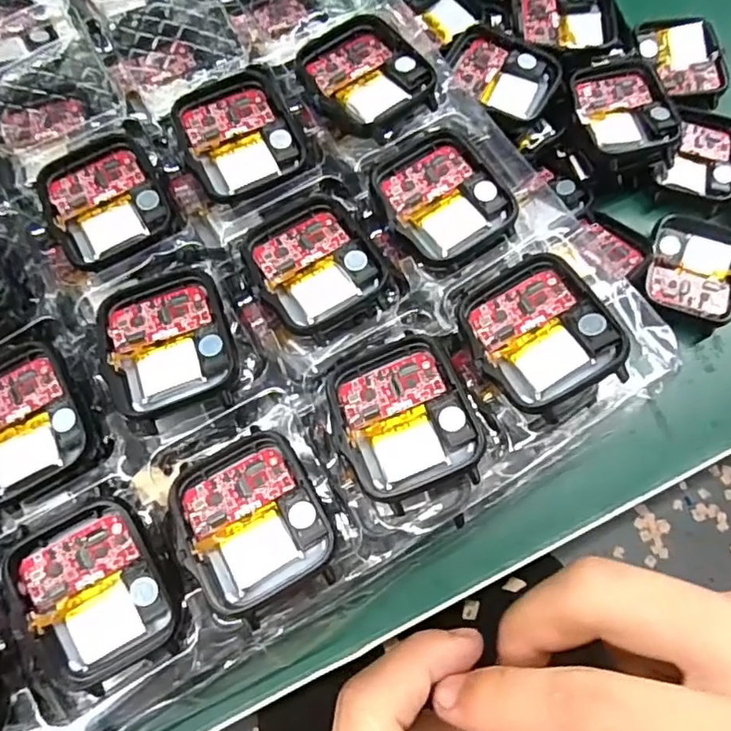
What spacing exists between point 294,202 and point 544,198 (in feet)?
0.348

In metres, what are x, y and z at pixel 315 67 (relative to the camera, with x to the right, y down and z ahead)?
(-0.017, -0.103, 0.201)

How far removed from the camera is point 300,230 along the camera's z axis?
0.190 m

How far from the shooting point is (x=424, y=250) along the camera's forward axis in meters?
0.188

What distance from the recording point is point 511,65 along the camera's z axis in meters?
0.230

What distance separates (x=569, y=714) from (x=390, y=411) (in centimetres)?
8.6

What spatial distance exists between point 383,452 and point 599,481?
3.99 inches

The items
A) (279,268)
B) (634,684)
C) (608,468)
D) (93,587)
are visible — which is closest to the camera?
(634,684)

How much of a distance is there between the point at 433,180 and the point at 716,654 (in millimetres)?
154

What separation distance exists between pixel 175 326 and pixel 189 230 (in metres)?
0.034

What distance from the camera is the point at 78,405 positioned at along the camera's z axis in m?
0.172

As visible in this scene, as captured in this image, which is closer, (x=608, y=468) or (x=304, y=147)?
(x=304, y=147)

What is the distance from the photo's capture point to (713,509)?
908mm

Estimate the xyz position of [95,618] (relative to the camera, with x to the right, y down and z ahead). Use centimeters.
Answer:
(-7.3, 6.8, 15.6)

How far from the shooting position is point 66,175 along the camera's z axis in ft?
0.645

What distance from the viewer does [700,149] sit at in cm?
24.9

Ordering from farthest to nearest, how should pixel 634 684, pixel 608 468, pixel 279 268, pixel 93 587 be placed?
pixel 608 468 > pixel 279 268 > pixel 93 587 > pixel 634 684

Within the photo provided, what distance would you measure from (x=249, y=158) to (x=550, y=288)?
0.110 m

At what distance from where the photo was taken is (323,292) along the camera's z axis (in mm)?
183

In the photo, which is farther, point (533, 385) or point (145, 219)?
point (145, 219)

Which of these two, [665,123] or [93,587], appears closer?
[93,587]

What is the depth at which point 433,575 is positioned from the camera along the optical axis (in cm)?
21.3

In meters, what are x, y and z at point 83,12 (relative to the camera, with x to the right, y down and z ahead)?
(-0.109, -0.136, 0.225)
